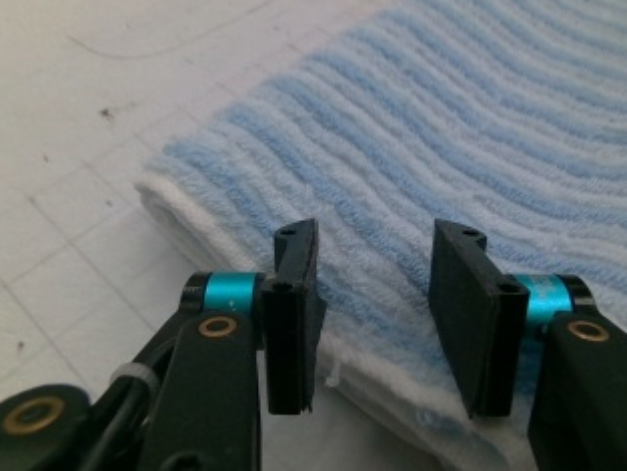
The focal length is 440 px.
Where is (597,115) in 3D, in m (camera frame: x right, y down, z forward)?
(0.105, -0.044, 0.155)

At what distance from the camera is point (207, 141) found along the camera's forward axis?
13.4 cm

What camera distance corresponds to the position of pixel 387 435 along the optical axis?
0.10 meters

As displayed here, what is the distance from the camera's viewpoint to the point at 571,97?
0.527ft

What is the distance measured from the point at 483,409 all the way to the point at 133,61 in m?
0.18

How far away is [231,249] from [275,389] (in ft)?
0.13

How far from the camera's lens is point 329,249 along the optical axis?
0.11m

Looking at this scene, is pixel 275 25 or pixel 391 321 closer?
pixel 391 321

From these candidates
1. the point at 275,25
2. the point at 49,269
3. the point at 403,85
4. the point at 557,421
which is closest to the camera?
the point at 557,421

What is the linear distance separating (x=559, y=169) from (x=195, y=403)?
0.14 metres

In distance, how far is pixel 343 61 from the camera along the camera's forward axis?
0.15 m

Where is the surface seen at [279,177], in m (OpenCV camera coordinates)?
(-0.010, -0.017, 0.132)

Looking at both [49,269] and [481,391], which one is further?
[49,269]

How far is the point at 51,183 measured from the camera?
145mm

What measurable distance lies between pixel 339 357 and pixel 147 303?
5.5 centimetres

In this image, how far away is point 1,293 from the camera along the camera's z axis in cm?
12.2

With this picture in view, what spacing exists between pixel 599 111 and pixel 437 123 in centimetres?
6.3

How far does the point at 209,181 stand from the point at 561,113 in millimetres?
128

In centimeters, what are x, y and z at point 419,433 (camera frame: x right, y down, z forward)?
(2.5, 4.6, 9.9)

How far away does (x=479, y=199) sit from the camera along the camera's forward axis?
0.447 feet

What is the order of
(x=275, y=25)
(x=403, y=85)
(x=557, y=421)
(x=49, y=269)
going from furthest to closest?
(x=275, y=25), (x=403, y=85), (x=49, y=269), (x=557, y=421)

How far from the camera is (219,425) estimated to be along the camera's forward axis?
5.0 centimetres

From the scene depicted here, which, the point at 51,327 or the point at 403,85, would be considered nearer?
the point at 51,327
